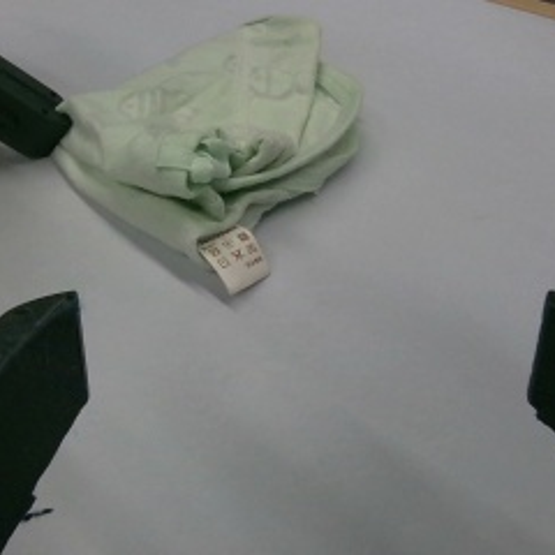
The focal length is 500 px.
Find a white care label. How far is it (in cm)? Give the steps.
Position in the image: (237, 257)
Edges: (221, 234), (248, 288)
Apparent span = sqrt((248 - 221)**2 + (288 - 234)**2) = 60 px
Real span ~ 2.1 cm
Depth = focal length * real span / apparent span = 500 * 2.1 / 60 = 17.5 cm
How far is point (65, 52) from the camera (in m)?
0.285
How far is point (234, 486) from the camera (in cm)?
12.5
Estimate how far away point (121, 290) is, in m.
0.167
